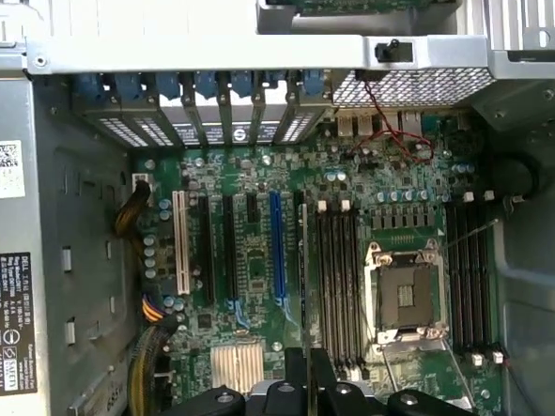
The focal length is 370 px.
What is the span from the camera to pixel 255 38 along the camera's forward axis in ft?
0.581

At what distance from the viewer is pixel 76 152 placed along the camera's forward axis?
0.692ft

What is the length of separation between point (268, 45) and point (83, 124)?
0.404 feet

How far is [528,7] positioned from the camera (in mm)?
386

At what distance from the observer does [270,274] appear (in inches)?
12.80

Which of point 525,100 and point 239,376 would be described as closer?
point 525,100

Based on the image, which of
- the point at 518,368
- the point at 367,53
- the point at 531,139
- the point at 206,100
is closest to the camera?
the point at 367,53

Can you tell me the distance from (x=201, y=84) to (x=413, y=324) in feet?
0.904

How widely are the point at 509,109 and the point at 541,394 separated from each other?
0.773ft

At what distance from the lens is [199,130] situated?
27.1 cm

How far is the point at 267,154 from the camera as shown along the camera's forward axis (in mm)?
330

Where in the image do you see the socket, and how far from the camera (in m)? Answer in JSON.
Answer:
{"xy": [408, 290], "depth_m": 0.337}

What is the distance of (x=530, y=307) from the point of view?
310mm

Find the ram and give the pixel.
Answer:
[302, 271]

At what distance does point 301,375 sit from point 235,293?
0.195 m

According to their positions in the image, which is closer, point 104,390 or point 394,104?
point 104,390

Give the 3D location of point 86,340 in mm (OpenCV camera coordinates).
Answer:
(-110, 77, 209)

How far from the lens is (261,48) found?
0.177 meters

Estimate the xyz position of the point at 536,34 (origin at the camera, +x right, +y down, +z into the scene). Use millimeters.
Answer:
(269, -180, 386)
